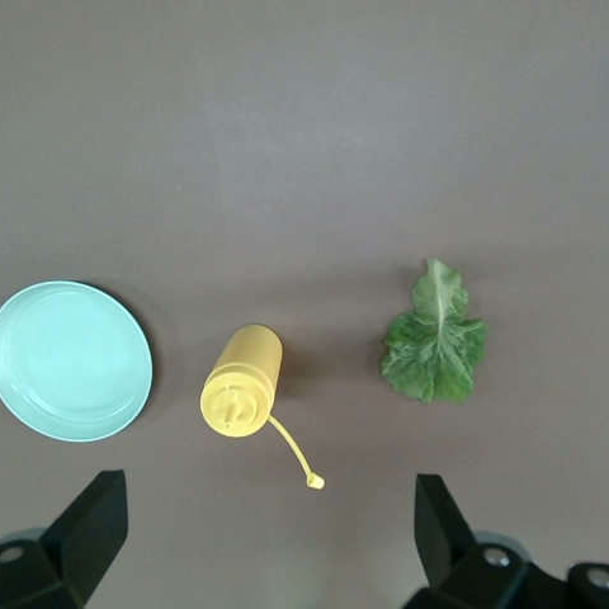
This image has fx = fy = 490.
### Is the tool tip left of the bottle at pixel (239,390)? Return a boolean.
false

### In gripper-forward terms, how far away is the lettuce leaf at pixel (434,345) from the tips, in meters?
0.395 meters.

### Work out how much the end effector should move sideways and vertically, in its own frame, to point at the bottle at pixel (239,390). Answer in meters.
Move the gripper 0.046 meters to the left and 0.040 meters down.

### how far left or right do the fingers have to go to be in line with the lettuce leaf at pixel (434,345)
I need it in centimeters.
I'd say 15.8 centimeters to the right.

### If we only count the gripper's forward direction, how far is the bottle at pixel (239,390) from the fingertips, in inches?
9.9 inches from the fingertips.

